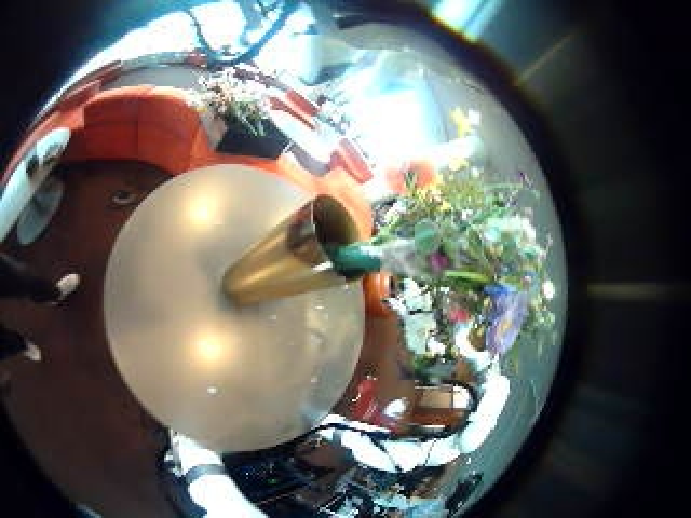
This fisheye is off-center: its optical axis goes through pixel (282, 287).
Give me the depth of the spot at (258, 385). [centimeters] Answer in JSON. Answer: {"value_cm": 35.8}
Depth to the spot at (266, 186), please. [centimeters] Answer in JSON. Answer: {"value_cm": 50.0}
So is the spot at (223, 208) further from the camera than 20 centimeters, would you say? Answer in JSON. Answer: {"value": true}
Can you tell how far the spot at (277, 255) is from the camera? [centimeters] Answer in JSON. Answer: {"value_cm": 18.4}
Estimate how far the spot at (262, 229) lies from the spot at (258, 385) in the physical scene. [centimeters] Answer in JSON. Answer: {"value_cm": 42.2}
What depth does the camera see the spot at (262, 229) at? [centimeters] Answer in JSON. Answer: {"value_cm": 45.6}
